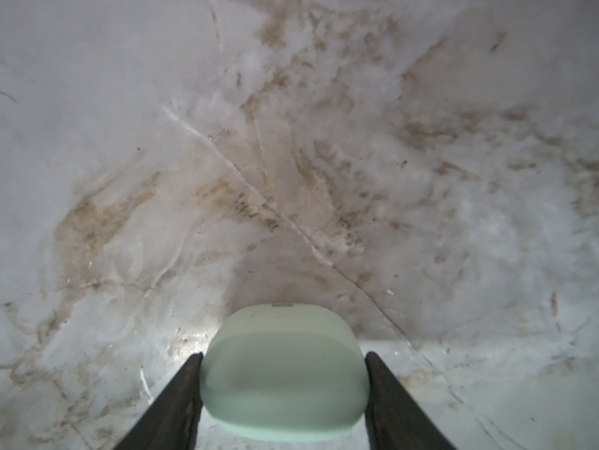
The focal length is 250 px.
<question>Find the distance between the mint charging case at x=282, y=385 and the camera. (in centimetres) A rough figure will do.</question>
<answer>8 centimetres</answer>
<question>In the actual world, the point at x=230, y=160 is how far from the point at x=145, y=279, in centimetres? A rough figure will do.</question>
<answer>6 centimetres</answer>
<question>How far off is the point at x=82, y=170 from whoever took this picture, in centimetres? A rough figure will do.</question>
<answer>10 centimetres</answer>
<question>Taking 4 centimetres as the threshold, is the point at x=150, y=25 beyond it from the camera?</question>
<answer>Yes</answer>
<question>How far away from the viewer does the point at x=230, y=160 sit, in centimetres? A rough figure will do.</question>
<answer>10 centimetres</answer>
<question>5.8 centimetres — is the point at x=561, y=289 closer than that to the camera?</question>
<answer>No</answer>
